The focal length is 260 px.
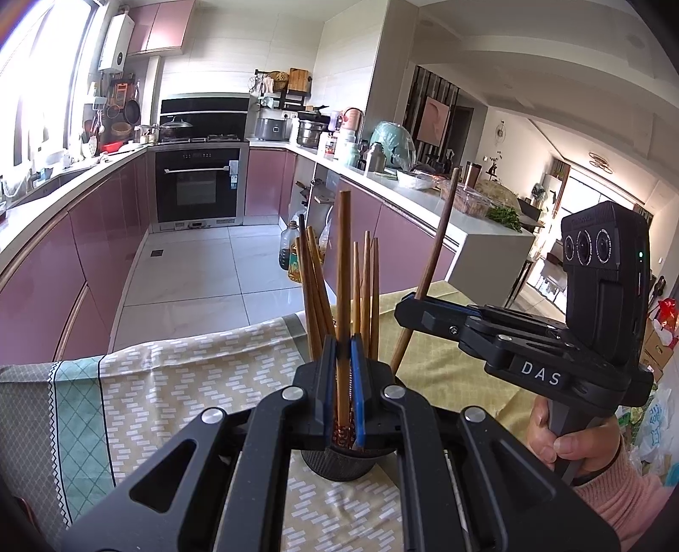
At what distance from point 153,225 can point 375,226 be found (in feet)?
6.401

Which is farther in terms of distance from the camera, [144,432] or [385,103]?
[385,103]

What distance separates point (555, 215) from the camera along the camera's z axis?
4.639 meters

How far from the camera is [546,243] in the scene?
13.830 ft

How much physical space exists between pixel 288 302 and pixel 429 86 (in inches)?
134.73

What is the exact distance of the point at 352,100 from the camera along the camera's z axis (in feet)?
5.332

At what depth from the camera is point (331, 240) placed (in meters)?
1.482

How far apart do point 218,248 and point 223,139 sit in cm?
94.5

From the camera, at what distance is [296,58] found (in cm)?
198.5

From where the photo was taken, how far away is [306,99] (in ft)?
7.494

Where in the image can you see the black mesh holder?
(337,465)

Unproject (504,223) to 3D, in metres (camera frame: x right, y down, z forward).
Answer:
(0.679, -0.216, 0.921)

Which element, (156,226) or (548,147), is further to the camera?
(548,147)

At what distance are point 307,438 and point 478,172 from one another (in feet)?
4.519

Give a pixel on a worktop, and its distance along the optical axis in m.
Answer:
(169, 382), 0.234 m

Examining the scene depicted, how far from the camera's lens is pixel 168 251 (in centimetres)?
170.7

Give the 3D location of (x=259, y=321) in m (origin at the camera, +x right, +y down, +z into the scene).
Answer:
(-0.443, 0.252, 1.357)

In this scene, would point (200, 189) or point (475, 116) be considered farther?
point (475, 116)

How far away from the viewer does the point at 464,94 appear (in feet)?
10.257
